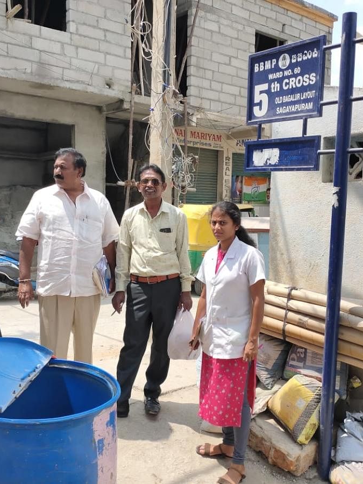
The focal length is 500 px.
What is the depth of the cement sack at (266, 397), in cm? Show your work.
Edges: (279, 379), (252, 417)
Real size ≈ 32.0 cm
Apparent size = sqrt((279 - 252)^2 + (417 - 379)^2) = 47 px
Depth = focal length * real size / apparent size = 500 * 32.0 / 47 = 340.4 cm
